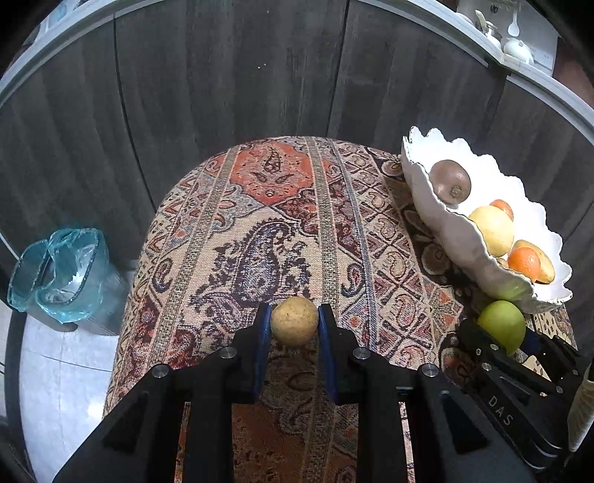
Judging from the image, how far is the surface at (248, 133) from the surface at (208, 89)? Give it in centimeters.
12.0

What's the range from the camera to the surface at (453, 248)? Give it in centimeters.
14.8

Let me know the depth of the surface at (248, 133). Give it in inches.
15.3

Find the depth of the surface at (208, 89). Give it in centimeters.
30.0

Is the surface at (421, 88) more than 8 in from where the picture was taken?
Yep

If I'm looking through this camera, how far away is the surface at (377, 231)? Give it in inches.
7.9

